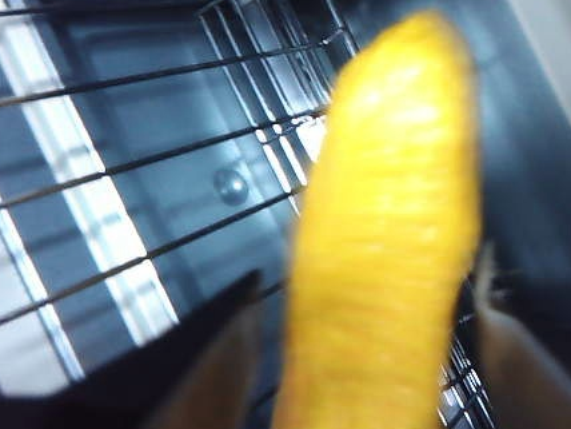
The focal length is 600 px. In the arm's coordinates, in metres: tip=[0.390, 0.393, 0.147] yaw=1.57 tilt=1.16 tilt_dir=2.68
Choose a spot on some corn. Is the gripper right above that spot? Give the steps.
Corn: at (383, 293)
Spot straight below the gripper: (373, 285)
Error right in the picture ≈ -0.010 m
Error up in the picture ≈ -0.008 m
Picture right, in the arm's axes = (cos(yaw), sin(yaw)) = (cos(1.57), sin(1.57)) = (0.001, 1.000)
Picture up, in the arm's axes = (-sin(yaw), cos(yaw)) = (-1.000, 0.001)
Move = error right × picture right + error up × picture up = -0.010 × (0.001, 1.000) + (-0.008) × (-1.000, 0.001) = (0.008, -0.010) m
Goal = tip + move = (0.390, 0.393) + (0.008, -0.010) = (0.398, 0.383) m
Length of the move = √(0.008² + (-0.010)²) = 0.013 m
Lined up (within 0.02 m)? 0.013 < 0.02, so yes
